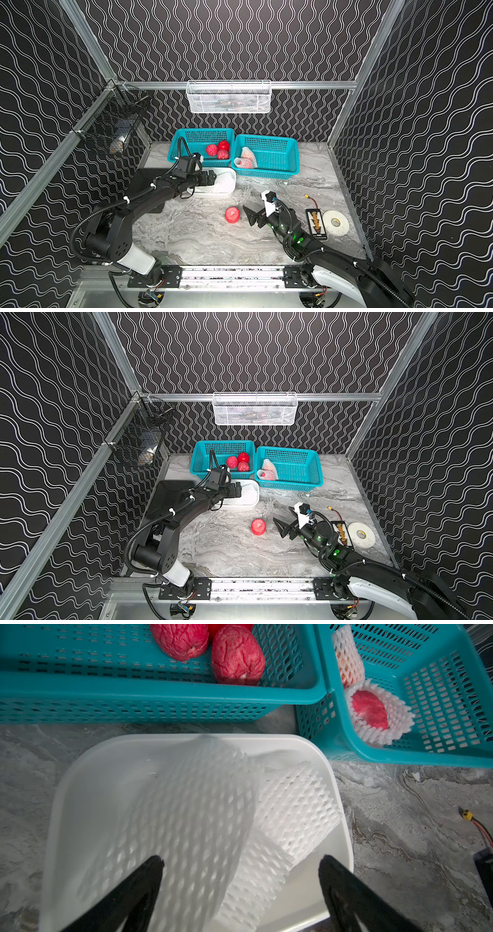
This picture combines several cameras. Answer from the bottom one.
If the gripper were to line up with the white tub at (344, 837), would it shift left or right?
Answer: Right.
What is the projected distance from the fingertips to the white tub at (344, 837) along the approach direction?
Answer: Roughly 65 millimeters.
